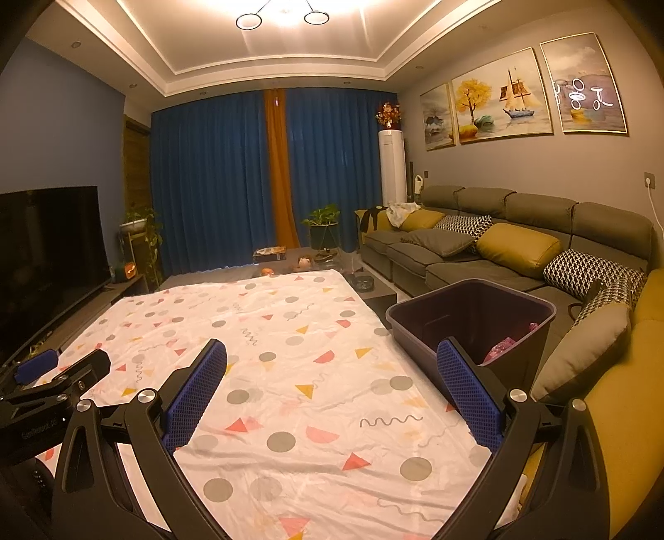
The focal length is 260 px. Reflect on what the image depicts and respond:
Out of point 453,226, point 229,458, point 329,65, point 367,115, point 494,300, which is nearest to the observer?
point 229,458

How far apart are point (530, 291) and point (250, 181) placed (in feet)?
10.273

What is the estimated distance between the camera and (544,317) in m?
0.293

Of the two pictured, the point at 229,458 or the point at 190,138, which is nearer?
the point at 229,458

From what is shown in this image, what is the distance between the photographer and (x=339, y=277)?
728 mm

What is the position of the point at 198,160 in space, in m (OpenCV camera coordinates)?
(-1.703, -1.442, 2.772)

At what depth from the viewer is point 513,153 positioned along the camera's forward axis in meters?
1.581

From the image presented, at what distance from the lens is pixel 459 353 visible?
0.291ft

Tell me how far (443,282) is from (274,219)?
2.390 m

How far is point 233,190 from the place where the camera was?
9.826 feet

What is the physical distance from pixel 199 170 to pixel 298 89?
5.607 ft

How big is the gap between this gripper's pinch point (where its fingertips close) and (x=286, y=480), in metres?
0.175

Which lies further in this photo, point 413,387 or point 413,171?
point 413,171

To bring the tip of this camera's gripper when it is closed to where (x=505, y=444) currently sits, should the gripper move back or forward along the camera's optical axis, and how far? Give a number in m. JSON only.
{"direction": "back", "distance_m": 0.086}

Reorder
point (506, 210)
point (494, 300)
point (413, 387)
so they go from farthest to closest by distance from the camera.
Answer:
point (506, 210)
point (494, 300)
point (413, 387)

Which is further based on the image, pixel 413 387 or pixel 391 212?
pixel 391 212

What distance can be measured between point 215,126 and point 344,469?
11.818 feet

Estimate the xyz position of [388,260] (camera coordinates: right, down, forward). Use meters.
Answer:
(0.520, -0.106, 2.265)

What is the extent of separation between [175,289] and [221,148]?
2.822 metres

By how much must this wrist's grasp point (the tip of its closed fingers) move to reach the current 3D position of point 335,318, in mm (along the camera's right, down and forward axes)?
(8, 54, 370)

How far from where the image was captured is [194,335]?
1.482 ft

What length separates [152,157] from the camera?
2570 millimetres

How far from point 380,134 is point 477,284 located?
10.661 ft

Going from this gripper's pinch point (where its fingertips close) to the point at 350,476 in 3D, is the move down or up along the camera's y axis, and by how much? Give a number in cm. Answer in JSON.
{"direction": "down", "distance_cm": 15.6}

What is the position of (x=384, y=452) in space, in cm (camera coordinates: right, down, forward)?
(5.4, 18.2, 20.9)

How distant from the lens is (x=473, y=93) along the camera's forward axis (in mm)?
1758

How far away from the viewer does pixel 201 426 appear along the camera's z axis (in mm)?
240
